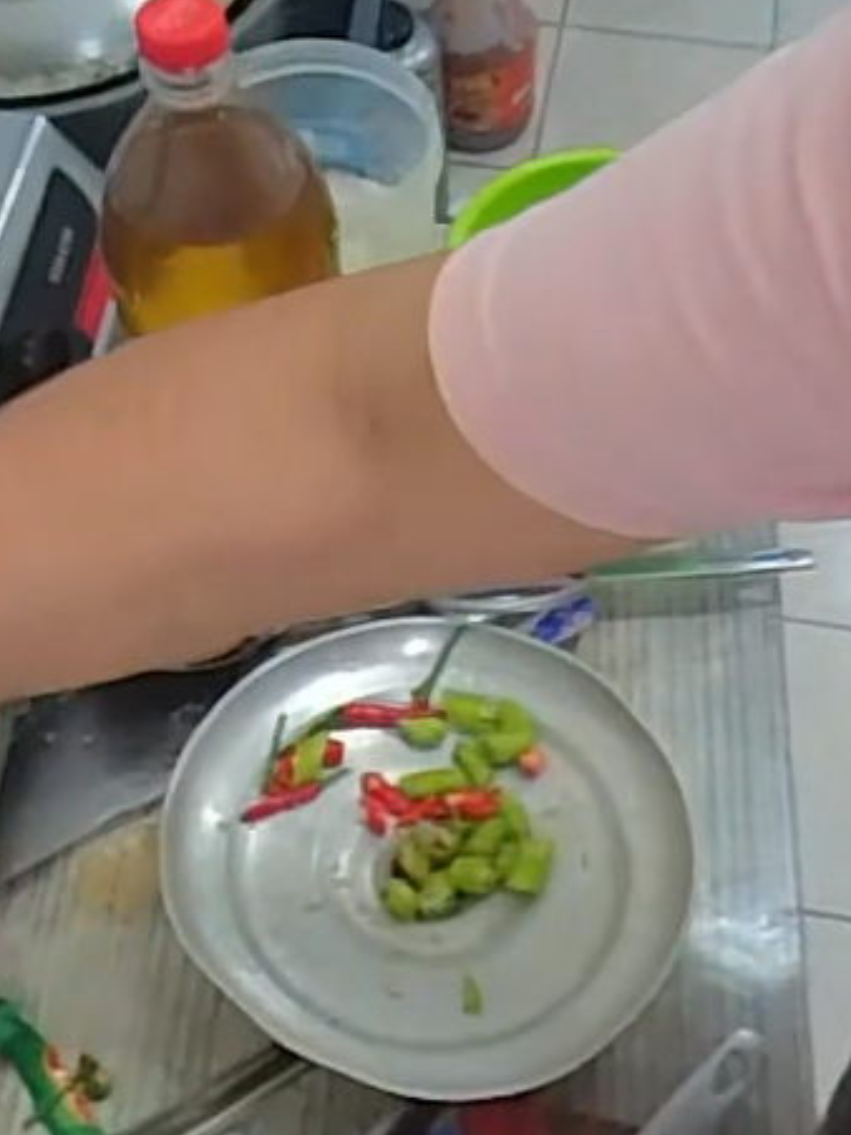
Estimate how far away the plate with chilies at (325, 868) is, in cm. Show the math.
Opposite edges: (158, 858), (693, 858)
Actual size ≈ 22.1 cm
Size in pixels = 693 - 158 = 535 px
Focal length ≈ 1410 px
Distance from the camera = focal length * actual size / size in pixels = 1410 * 22.1 / 535 = 58.2 cm
